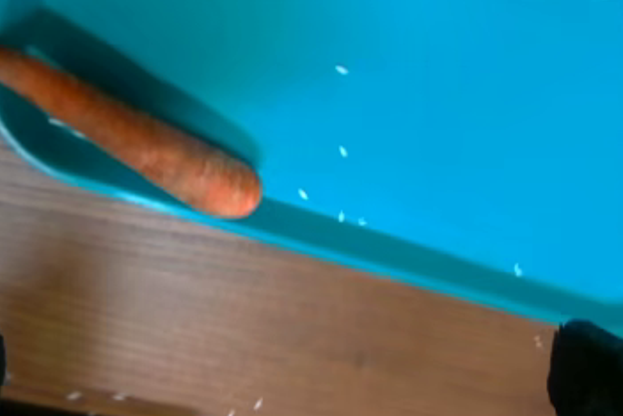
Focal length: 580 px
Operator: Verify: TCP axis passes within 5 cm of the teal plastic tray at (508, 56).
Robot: no
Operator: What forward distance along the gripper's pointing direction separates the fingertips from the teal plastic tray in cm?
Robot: 18.3 cm
